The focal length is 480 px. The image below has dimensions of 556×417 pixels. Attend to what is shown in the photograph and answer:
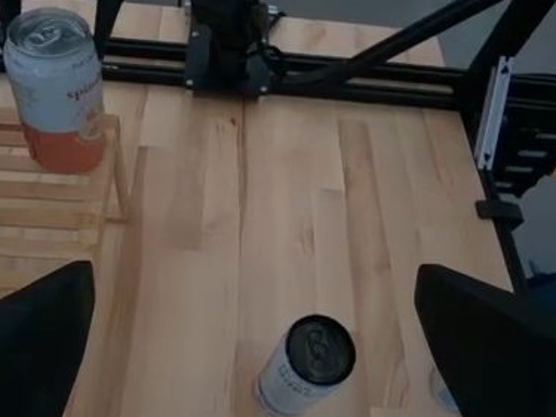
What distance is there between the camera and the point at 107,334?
492 mm

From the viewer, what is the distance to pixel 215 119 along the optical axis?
0.681 m

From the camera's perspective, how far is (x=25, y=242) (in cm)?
35.3

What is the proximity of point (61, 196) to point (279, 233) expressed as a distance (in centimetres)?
28.6

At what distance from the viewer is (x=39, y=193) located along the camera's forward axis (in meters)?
0.377

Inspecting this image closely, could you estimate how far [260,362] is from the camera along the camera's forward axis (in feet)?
1.670

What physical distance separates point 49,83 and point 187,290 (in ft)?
0.950

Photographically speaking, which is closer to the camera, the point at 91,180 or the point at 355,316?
the point at 91,180

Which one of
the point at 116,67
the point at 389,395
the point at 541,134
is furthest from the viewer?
the point at 541,134

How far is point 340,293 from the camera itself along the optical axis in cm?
57.1

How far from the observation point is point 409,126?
0.742 meters

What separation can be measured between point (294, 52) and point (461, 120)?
280 mm

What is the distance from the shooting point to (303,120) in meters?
0.709

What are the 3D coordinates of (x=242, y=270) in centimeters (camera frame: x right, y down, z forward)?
(-4.3, 7.3, 56.2)

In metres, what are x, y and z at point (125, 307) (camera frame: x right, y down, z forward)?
(-0.168, 0.109, 0.511)

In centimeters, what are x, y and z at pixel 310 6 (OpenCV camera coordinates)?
(14.9, -95.9, 230.2)

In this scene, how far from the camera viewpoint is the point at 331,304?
22.05 inches

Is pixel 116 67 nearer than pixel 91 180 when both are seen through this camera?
No

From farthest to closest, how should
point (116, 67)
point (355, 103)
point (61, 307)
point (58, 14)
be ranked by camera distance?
point (355, 103)
point (116, 67)
point (58, 14)
point (61, 307)

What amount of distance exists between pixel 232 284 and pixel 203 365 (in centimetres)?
9.8

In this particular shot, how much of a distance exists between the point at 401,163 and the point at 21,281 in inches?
20.59

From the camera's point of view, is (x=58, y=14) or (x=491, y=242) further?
(x=491, y=242)

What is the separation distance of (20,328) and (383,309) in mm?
535
